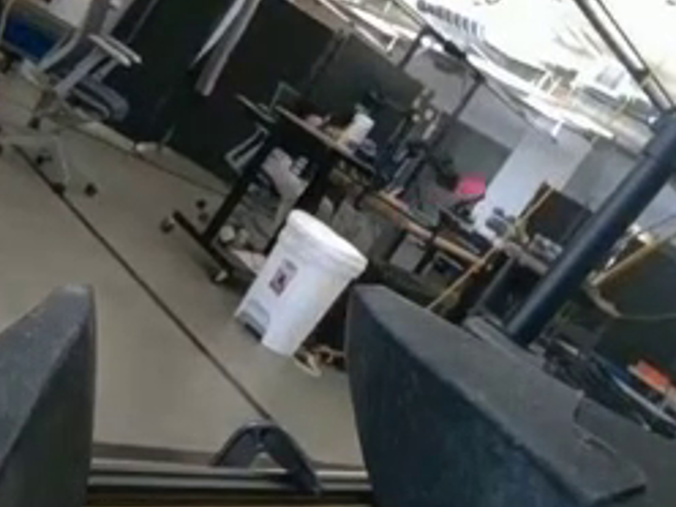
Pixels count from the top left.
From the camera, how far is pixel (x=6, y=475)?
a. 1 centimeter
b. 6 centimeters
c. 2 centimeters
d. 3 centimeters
b. 6 centimeters
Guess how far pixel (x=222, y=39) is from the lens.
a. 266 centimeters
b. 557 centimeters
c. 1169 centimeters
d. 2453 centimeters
b. 557 centimeters
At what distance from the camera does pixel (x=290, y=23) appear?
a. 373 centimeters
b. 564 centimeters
b. 564 centimeters
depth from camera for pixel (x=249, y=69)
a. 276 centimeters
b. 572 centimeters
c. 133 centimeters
b. 572 centimeters
